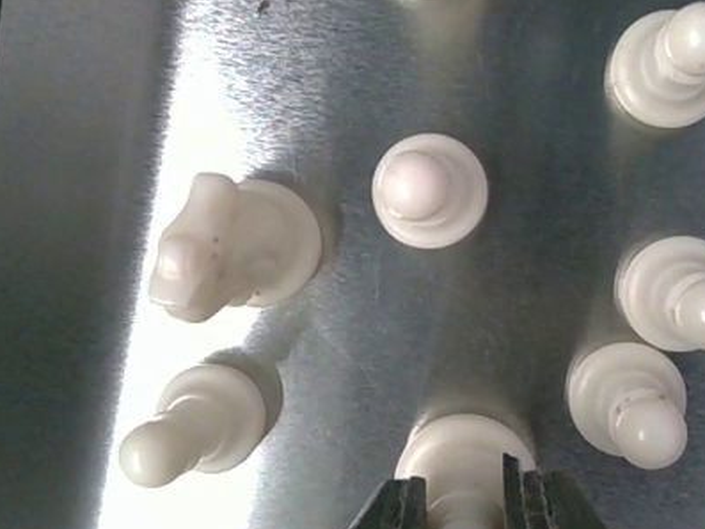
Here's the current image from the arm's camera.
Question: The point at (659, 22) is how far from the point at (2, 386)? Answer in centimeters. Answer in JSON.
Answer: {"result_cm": 11.0}

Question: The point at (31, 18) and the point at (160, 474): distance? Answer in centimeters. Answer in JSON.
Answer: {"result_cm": 7.1}

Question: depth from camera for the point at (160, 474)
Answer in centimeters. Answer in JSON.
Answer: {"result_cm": 9.6}

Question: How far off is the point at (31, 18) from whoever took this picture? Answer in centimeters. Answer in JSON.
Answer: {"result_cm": 12.0}

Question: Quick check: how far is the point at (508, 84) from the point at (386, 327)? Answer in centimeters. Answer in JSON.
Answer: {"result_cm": 3.9}

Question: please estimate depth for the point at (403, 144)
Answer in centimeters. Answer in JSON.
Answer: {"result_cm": 10.5}

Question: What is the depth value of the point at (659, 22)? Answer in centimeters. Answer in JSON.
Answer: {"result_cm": 9.4}

